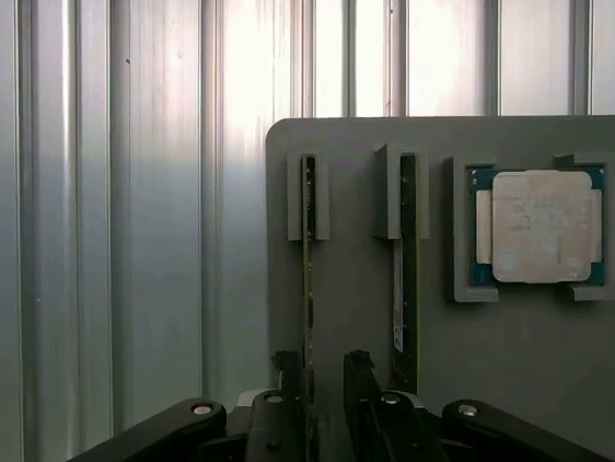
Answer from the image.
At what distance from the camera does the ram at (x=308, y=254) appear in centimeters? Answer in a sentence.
It's 15.5 cm away.
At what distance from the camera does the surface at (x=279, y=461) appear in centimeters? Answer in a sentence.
It's 7.8 cm away.
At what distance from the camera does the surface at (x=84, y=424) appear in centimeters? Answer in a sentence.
It's 18.6 cm away.
